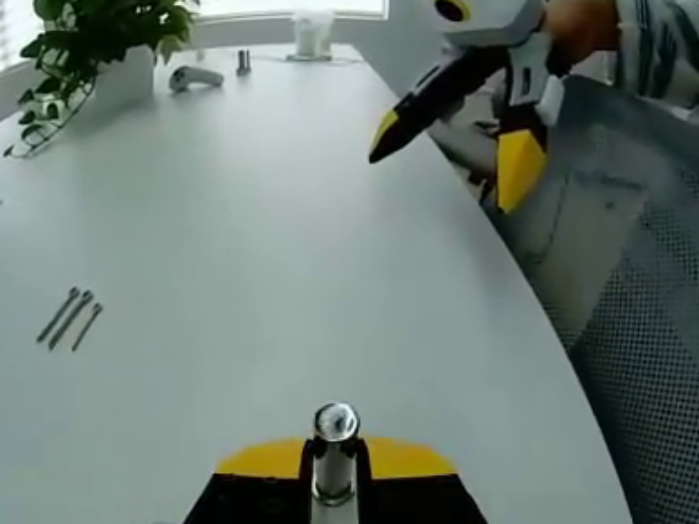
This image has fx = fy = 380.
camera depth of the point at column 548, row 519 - 12.6 cm
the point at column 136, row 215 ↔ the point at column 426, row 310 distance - 26.0 cm
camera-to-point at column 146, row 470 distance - 13.5 cm
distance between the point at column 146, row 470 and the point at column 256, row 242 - 18.2 cm
